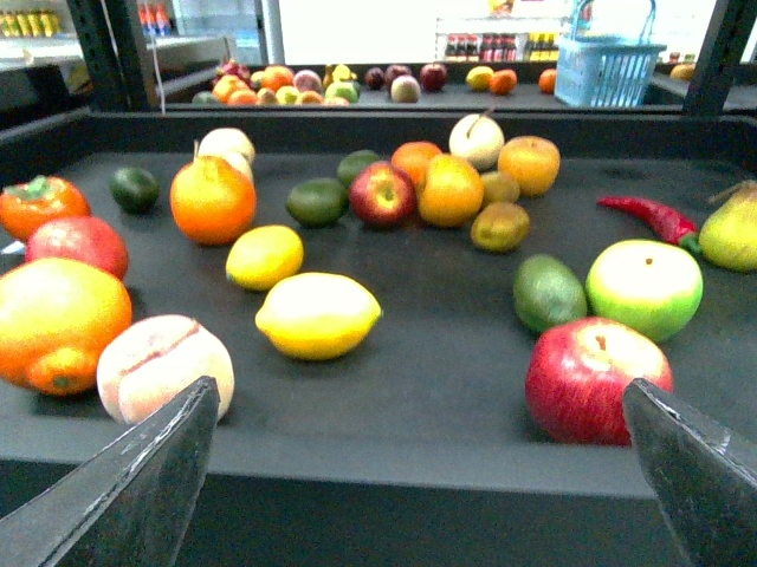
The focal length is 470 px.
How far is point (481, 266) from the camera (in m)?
0.517
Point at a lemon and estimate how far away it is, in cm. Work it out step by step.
Pixel: (317, 314)
Edges: (280, 352), (353, 279)
Span in the image = sqrt((353 - 280)**2 + (352 - 279)**2) = 103 px
Actual span ~ 8.3 cm
Distance = focal length * actual span / span in the image = 470 * 8.3 / 103 = 37.9 cm
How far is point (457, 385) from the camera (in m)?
0.352
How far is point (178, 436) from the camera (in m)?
0.081
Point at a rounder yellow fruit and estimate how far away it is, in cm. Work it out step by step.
Pixel: (263, 255)
Edges: (229, 278), (298, 236)
Span in the image = sqrt((298 - 229)**2 + (278 - 236)**2) = 81 px
Actual span ~ 8.4 cm
Distance = focal length * actual span / span in the image = 470 * 8.4 / 81 = 48.7 cm
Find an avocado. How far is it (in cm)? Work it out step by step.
Pixel: (550, 292)
Edges: (513, 303), (577, 279)
Span in the image = sqrt((577 - 513)**2 + (303 - 279)**2) = 68 px
Actual span ~ 5.6 cm
Distance = focal length * actual span / span in the image = 470 * 5.6 / 68 = 38.7 cm
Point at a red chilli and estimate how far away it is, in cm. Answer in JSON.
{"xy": [649, 215], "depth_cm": 59.4}
